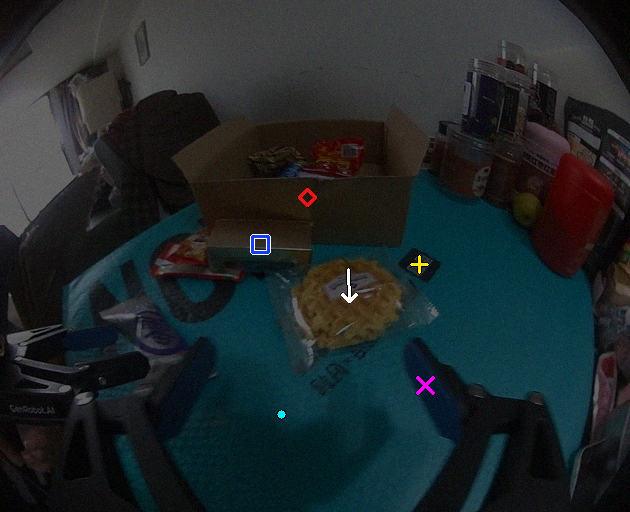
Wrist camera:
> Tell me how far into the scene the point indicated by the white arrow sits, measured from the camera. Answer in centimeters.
18.0 centimetres
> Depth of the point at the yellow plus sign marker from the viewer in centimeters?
24.0 centimetres
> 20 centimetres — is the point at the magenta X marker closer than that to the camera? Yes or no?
yes
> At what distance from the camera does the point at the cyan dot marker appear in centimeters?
15.2 centimetres
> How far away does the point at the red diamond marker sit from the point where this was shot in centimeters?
22.2 centimetres
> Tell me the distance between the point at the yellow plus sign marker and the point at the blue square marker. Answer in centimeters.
16.4 centimetres
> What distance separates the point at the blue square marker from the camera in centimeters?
21.6 centimetres
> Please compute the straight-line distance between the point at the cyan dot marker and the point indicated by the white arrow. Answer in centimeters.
9.9 centimetres
